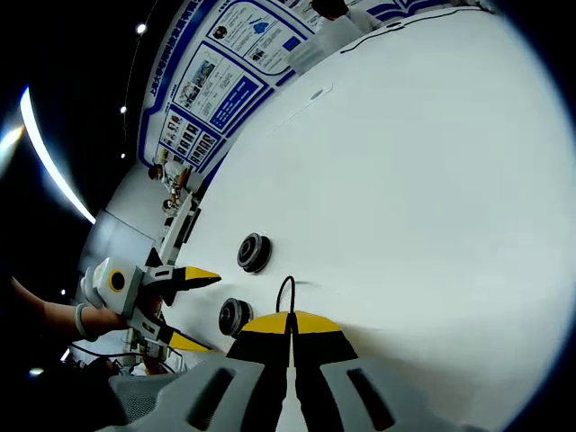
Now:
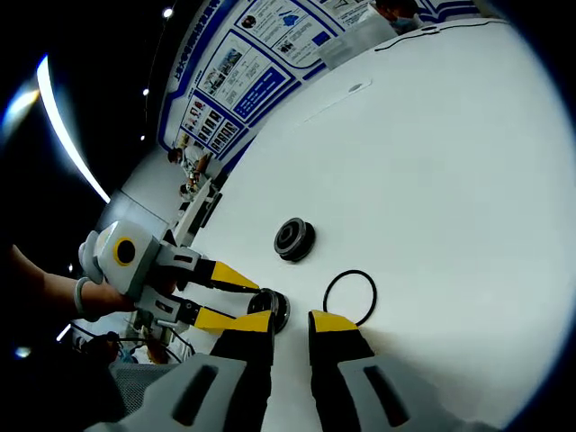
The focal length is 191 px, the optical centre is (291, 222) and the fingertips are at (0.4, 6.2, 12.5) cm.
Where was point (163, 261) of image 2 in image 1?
[147, 281]
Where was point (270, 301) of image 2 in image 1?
[234, 309]
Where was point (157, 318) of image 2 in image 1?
[144, 336]
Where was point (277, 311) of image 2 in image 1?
[241, 319]
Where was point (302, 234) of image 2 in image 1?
[258, 247]
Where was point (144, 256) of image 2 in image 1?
[132, 283]
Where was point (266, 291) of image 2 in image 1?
[231, 300]
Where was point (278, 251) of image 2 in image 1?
[240, 264]
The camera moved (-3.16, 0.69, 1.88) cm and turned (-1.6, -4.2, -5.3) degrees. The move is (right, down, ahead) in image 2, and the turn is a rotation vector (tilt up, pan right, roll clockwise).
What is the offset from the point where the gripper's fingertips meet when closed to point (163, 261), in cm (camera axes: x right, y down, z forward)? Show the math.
In image 1: (147, 281)
Lens distortion: too large to triangulate
Depth: about 17.0 cm
Right of the camera: about -13.9 cm
Down from the camera: about 4.2 cm
Offset = (right, down, depth) - fingertips = (-13.9, 4.2, 17.0) - (0.4, 6.2, 12.5) = (-14.3, -2.0, 4.5) cm
Would the fingertips close on that exact spot? no
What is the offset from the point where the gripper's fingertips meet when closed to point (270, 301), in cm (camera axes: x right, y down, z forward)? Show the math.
In image 1: (234, 309)
Lens distortion: too large to triangulate
Depth: about 15.2 cm
Right of the camera: about -1.8 cm
Down from the camera: about 6.7 cm
Offset = (right, down, depth) - fingertips = (-1.8, 6.7, 15.2) - (0.4, 6.2, 12.5) = (-2.2, 0.5, 2.7) cm
Would the fingertips close on that exact spot? no
